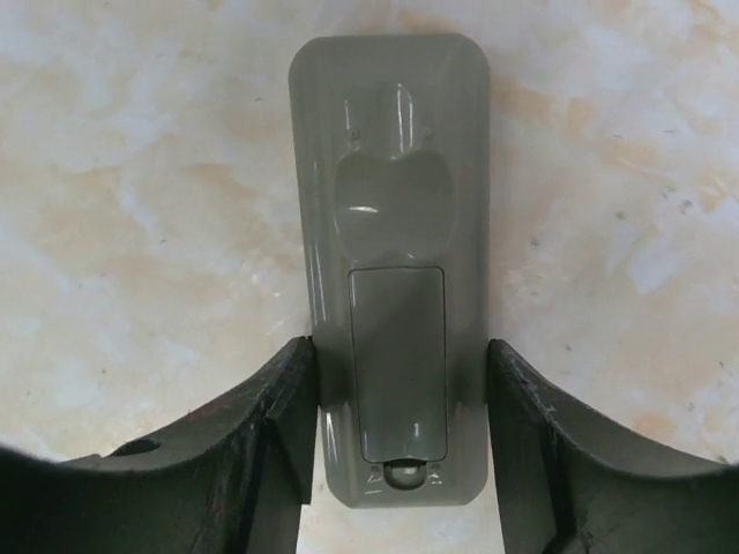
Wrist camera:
**what is distance of pixel (89,42) to the camera
(in cm) Number only.**
13.8

**Depth reading at the grey remote control at (395,242)? (in cm) Number only.**
12.3

**Tell me the distance from the viewpoint to pixel (43,194). (in cm) Number only.**
15.0

**Work out how far pixel (418,423) is from the camera's viewpoint. (in cm) Number only.**
13.3

**How far is pixel (54,61) from me, looking through this camera? (in cm) Number only.**
14.0

**How far would I have to move to get from the grey remote control at (395,242) to pixel (43,194) in a straight line? (in cm) Number only.**
10.4

**I'd like the distance from the camera to pixel (728,312). (in cm) Number only.**
14.5

